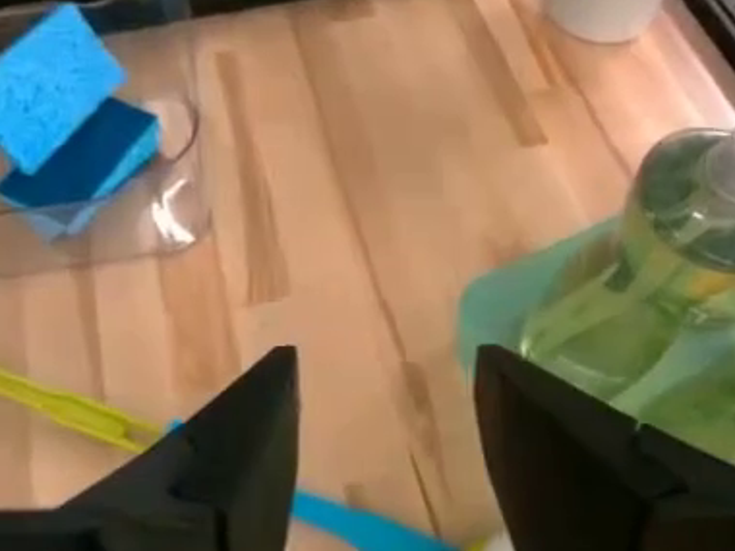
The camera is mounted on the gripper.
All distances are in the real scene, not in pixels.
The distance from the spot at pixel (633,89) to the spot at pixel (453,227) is 207 mm.
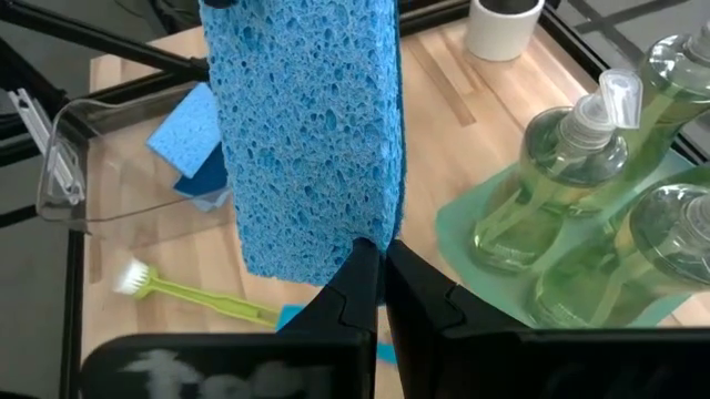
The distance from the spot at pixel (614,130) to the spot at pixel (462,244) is 189 mm.
